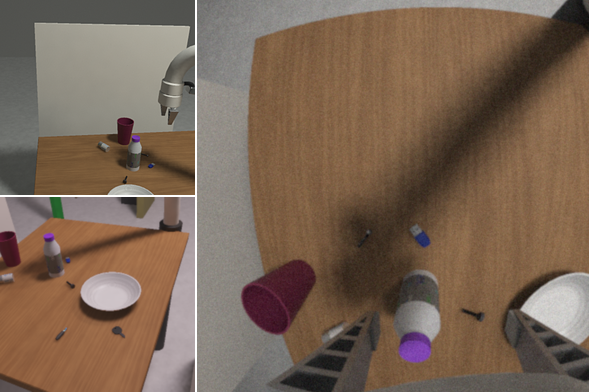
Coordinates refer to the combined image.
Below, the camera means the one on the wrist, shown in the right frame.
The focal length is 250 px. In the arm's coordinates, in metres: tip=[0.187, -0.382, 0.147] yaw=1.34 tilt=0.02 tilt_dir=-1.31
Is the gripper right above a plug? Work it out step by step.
Plug: pixel (420, 235)
Spot straight below the gripper: (435, 218)
Offset right in the image ≈ -0.020 m
Offset up in the image ≈ -0.021 m
Image right, in the arm's axes = (cos(yaw), sin(yaw)) = (cos(1.34), sin(1.34)) = (0.229, 0.973)
Image up, in the arm's axes = (-sin(yaw), cos(yaw)) = (-0.973, 0.229)
Move = offset right * image right + offset up * image up = -0.020 * (0.229, 0.973) + (-0.021) * (-0.973, 0.229) = (0.016, -0.024) m
Goal = tip + move = (0.187, -0.382) + (0.016, -0.024) = (0.203, -0.406) m
Length of the move = sqrt(0.016^2 + (-0.024)^2) = 0.029 m
Lined up (within 0.02 m)? 0.029 >= 0.02, so no
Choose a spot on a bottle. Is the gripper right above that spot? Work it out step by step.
Bottle: pixel (417, 315)
Spot straight below the gripper: (435, 218)
Offset right in the image ≈ -0.018 m
Offset up in the image ≈ -0.076 m
Image right, in the arm's axes = (cos(yaw), sin(yaw)) = (cos(1.34), sin(1.34)) = (0.229, 0.973)
Image up, in the arm's axes = (-sin(yaw), cos(yaw)) = (-0.973, 0.229)
Move = offset right * image right + offset up * image up = -0.018 * (0.229, 0.973) + (-0.076) * (-0.973, 0.229) = (0.070, -0.035) m
Goal = tip + move = (0.187, -0.382) + (0.070, -0.035) = (0.257, -0.417) m
Length of the move = sqrt(0.070^2 + (-0.035)^2) = 0.078 m
Lined up (within 0.02 m)? 0.078 >= 0.02, so no
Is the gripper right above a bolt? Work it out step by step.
Bolt: pixel (364, 237)
Spot straight below the gripper: (435, 218)
Offset right in the image ≈ -0.093 m
Offset up in the image ≈ -0.027 m
Image right, in the arm's axes = (cos(yaw), sin(yaw)) = (cos(1.34), sin(1.34)) = (0.229, 0.973)
Image up, in the arm's axes = (-sin(yaw), cos(yaw)) = (-0.973, 0.229)
Move = offset right * image right + offset up * image up = -0.093 * (0.229, 0.973) + (-0.027) * (-0.973, 0.229) = (0.005, -0.097) m
Goal = tip + move = (0.187, -0.382) + (0.005, -0.097) = (0.192, -0.479) m
Length of the move = sqrt(0.005^2 + (-0.097)^2) = 0.097 m
Lined up (within 0.02 m)? 0.097 >= 0.02, so no
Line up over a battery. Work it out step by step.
Battery: pixel (333, 332)
Spot straight below the gripper: (435, 218)
Offset right in the image ≈ -0.152 m
Offset up in the image ≈ -0.184 m
Image right, in the arm's axes = (cos(yaw), sin(yaw)) = (cos(1.34), sin(1.34)) = (0.229, 0.973)
Image up, in the arm's axes = (-sin(yaw), cos(yaw)) = (-0.973, 0.229)
Move = offset right * image right + offset up * image up = -0.152 * (0.229, 0.973) + (-0.184) * (-0.973, 0.229) = (0.144, -0.190) m
Goal = tip + move = (0.187, -0.382) + (0.144, -0.190) = (0.331, -0.572) m
Length of the move = sqrt(0.144^2 + (-0.190)^2) = 0.238 m
Lined up before the move (within 0.02 m)? 0.238 >= 0.02, so no
